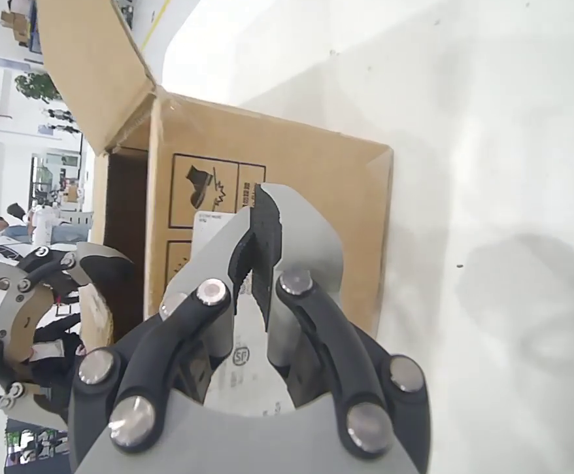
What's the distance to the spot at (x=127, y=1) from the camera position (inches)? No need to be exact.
155 inches

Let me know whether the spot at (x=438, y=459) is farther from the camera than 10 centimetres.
yep

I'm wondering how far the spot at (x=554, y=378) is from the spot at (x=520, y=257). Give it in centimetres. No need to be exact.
5 centimetres

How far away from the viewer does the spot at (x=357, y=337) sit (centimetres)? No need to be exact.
8 centimetres

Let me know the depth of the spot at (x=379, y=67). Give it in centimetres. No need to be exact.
22 centimetres

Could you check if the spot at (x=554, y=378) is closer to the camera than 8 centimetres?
nope

